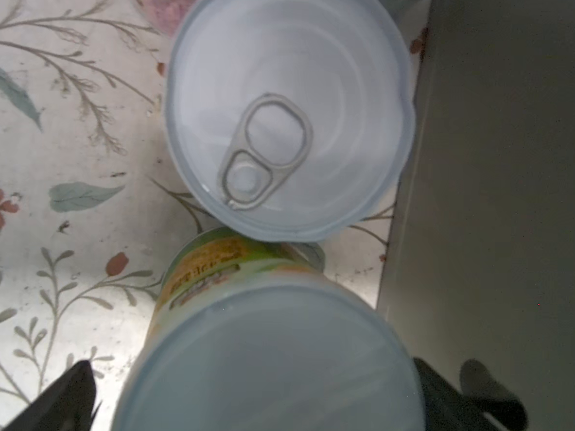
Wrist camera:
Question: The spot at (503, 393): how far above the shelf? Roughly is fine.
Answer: 7 centimeters

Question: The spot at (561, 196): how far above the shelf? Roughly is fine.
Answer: 7 centimeters

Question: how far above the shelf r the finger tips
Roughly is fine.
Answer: 7 centimeters

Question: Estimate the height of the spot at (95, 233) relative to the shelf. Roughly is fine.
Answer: 0 centimeters

